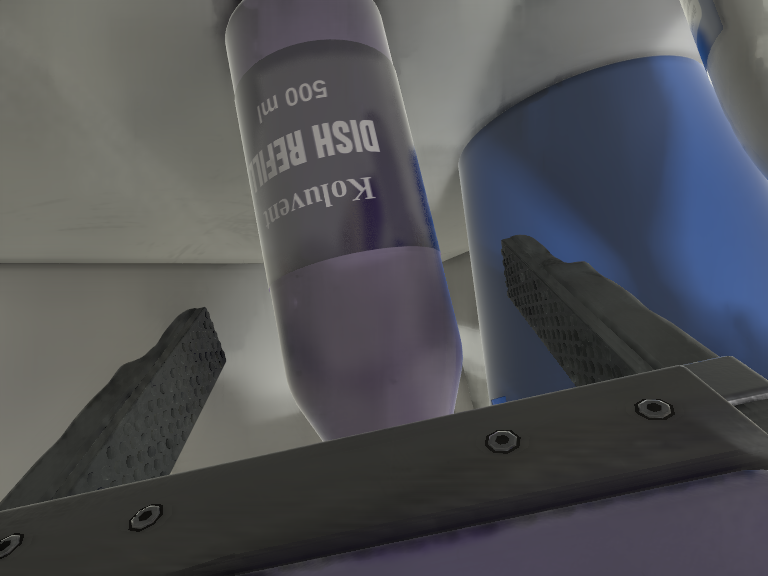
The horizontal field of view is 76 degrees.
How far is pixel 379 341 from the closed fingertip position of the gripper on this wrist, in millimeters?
36

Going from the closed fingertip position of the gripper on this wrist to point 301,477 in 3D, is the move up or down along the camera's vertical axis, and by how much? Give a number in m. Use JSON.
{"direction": "down", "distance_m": 0.021}

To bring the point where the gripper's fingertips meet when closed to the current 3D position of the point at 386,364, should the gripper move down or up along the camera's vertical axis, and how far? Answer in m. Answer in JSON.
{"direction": "down", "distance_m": 0.018}

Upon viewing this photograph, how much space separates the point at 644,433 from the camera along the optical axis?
0.205 feet

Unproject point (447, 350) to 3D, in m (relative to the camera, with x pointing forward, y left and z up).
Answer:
(0.163, -0.021, -0.021)

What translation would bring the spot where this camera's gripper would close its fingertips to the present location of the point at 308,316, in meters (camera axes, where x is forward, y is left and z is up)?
(-0.026, 0.015, -0.004)

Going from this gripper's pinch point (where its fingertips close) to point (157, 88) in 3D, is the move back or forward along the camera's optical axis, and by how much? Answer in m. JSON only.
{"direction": "forward", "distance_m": 0.037}

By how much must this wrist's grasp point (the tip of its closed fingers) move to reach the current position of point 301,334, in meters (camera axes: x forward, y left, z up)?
(-0.025, 0.018, -0.010)

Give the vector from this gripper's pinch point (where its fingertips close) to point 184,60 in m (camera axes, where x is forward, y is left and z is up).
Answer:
(0.024, 0.076, 0.102)

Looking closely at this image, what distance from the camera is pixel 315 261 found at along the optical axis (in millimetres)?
159

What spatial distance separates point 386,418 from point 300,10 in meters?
0.14

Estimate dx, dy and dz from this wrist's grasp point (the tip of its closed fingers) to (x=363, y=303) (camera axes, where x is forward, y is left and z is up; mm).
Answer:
(-31, -3, 0)

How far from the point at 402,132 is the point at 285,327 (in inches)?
3.24

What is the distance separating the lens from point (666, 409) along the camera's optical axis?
2.56 inches

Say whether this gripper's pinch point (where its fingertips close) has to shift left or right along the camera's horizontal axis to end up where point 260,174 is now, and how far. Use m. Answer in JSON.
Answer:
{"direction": "left", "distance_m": 0.034}

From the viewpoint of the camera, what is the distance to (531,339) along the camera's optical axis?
0.946 feet

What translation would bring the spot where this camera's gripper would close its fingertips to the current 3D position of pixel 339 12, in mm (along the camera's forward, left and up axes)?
(-9, 7, 104)

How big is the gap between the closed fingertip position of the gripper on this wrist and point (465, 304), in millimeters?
543

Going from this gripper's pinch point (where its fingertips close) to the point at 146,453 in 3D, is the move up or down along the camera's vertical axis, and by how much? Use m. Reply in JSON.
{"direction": "down", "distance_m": 0.037}

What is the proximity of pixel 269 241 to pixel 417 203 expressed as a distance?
0.05 meters
